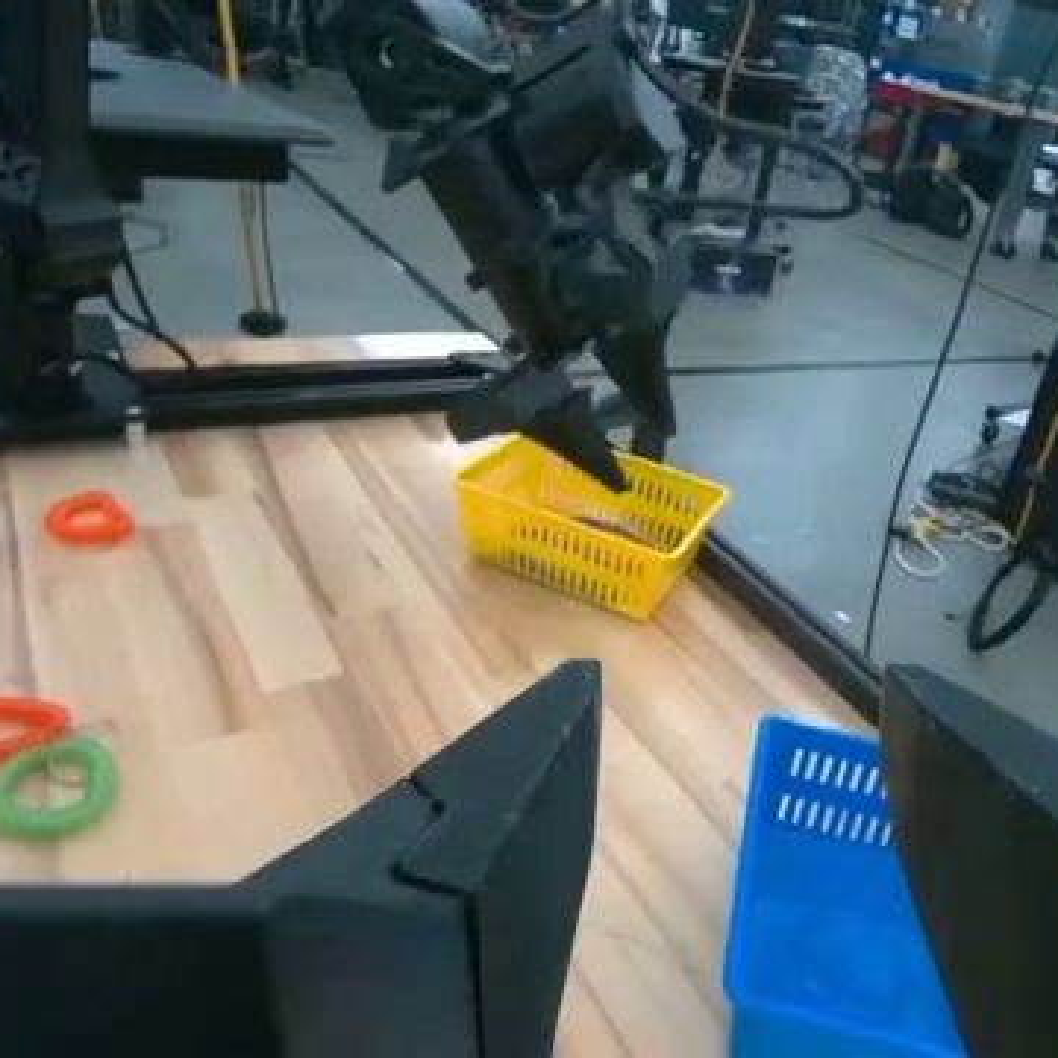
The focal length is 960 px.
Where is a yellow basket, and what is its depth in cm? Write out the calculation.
Location: (595, 542)
Opposite edges: (461, 473), (693, 557)
Apparent size = sqrt((693 - 461)^2 + (557 - 473)^2) = 247 px
Physical size: about 15.7 cm
Distance from the camera = focal length * physical size / apparent size = 960 * 15.7 / 247 = 61.0 cm
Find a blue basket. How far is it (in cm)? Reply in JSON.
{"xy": [830, 974], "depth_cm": 38.7}
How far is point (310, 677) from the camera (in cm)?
48.6
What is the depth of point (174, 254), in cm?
332.6
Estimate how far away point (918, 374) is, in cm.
395.6
